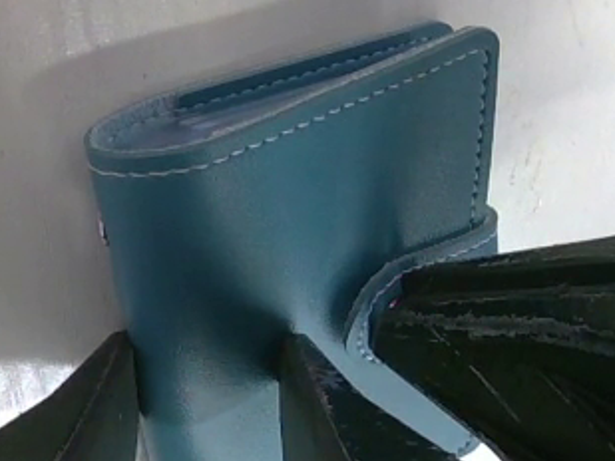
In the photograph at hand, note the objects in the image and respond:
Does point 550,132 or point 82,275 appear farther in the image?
point 550,132

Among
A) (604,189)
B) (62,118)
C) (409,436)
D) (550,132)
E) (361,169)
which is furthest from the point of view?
(604,189)

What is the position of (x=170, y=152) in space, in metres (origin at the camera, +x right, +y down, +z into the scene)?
(-0.022, -0.012, 0.118)

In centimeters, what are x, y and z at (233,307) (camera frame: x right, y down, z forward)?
(-1.4, 1.4, 13.8)

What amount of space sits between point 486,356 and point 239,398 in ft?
0.159

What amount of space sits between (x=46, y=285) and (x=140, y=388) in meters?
0.029

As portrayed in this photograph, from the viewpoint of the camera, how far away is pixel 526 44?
0.165 metres

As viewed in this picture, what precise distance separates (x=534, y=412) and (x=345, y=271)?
0.141ft

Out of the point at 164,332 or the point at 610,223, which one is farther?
the point at 610,223

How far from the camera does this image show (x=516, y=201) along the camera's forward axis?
186 millimetres

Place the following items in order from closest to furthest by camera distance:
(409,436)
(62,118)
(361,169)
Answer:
1. (409,436)
2. (62,118)
3. (361,169)

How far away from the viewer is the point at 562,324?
11.9 centimetres

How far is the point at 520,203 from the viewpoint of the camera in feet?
0.615

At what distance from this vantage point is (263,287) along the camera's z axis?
139 mm

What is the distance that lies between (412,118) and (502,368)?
0.046 meters

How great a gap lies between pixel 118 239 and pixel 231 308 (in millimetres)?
24

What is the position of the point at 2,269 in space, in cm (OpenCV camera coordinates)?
(-5.2, 0.7, 12.5)

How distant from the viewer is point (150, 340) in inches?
5.37

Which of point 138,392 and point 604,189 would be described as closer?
point 138,392

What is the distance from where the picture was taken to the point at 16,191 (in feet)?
0.394

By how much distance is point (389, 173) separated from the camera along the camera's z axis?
145 mm

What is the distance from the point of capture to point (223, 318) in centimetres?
13.8
